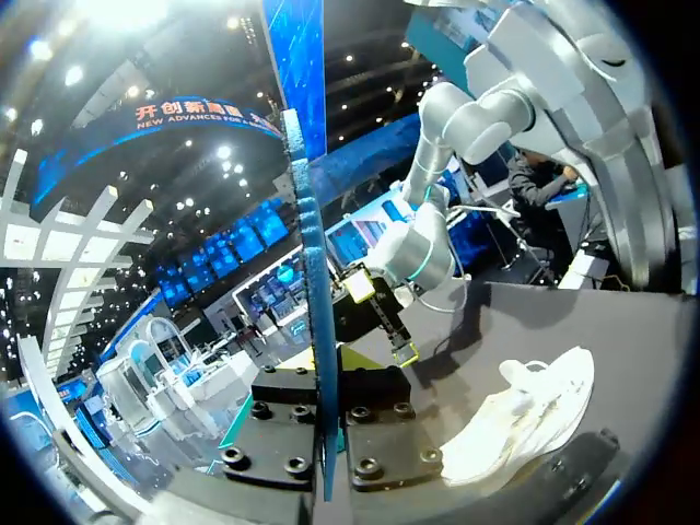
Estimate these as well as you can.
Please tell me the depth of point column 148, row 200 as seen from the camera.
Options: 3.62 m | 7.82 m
3.62 m
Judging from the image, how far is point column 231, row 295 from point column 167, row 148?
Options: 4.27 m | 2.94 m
4.27 m
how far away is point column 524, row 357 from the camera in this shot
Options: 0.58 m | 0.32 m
0.32 m
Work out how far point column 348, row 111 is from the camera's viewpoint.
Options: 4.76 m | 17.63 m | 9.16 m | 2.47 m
4.76 m
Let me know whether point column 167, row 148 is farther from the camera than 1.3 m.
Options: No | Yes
Yes
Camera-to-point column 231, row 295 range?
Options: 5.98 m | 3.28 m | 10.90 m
5.98 m
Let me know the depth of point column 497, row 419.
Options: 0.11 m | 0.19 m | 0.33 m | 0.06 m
0.19 m
